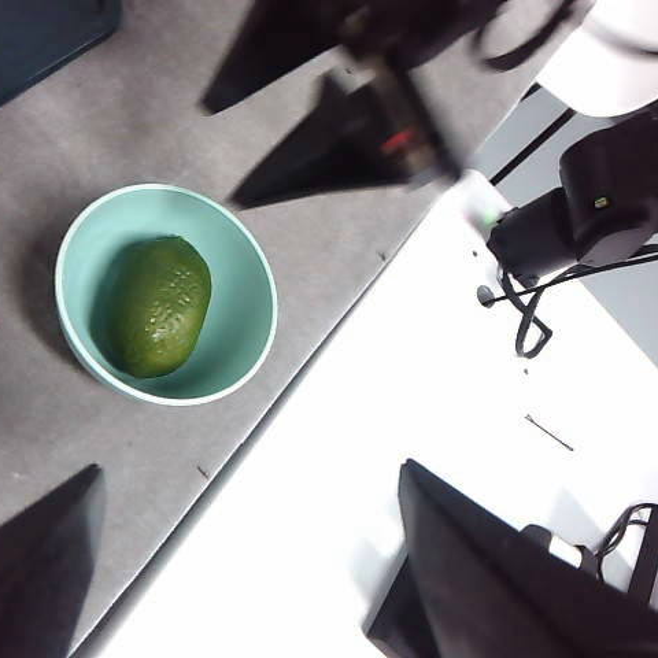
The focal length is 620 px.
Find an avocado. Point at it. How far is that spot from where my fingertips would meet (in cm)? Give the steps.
Where the fingertips would meet: pixel (259, 479), depth ~ 12.3 cm
Avocado: pixel (159, 303), depth ~ 32.1 cm
Ahead = object depth - fingertip depth = 32.1 - 12.3 = 19.8 cm
Right of the fingertips ~ -5.0 cm
Down from the fingertips ~ -4.3 cm
Straight-line distance = sqrt(ahead**2 + right**2 + down**2) = sqrt(19.8**2 + (-5.0)**2 + (-4.3)**2) = 20.9 cm
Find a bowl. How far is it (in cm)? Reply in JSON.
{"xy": [258, 295], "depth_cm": 35.5}
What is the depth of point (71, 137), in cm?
38.2
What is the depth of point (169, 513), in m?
0.344
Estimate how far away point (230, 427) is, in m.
0.376
